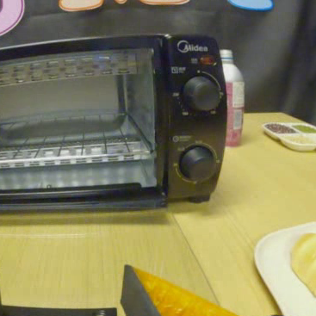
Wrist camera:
Straight-line distance, the pink bottle at column 234, row 97 to pixel column 79, row 69?
Answer:
32.1 centimetres.
Pick the nearer of the plate at column 281, row 286 and the small divided dish at column 302, row 136.
Answer:
The plate.
quick q: pixel column 244, row 125 under 50 centimetres from the cam? (yes/no)
Answer:
No.
What's the distance to the pink bottle at column 234, row 97 from the camera position?
Answer:
49.7 centimetres.
Pixel column 49, row 294 vs pixel column 52, row 253: is the first one nearer the camera? (yes/no)
Answer:
Yes.
From the camera's point of view, which is nearer: pixel column 79, row 69 or pixel column 120, row 280?
Answer:
Pixel column 120, row 280.
Where along the depth axis is pixel column 79, row 248, counting from the camera?
Answer:
24.3 centimetres.
